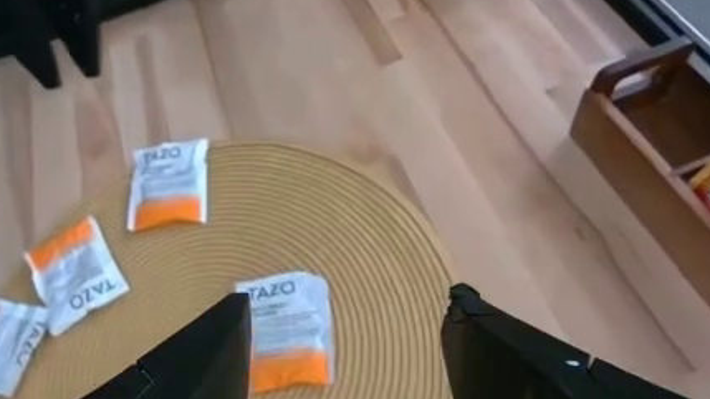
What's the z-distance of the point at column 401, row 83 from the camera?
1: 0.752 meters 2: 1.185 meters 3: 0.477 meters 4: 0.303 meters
3
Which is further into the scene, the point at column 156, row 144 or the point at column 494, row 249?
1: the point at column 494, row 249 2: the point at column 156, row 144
2
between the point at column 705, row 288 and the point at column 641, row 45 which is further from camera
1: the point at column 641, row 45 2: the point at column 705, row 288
1
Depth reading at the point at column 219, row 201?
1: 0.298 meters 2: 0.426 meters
2
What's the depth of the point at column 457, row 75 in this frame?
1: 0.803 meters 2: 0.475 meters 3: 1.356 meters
2
